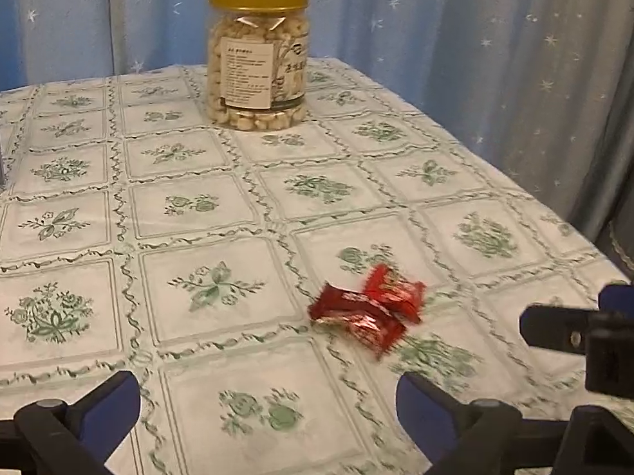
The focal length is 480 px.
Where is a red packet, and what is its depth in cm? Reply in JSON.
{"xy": [404, 297], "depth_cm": 26.5}
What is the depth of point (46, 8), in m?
0.512
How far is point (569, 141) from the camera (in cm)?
101.0
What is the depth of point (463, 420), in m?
0.094
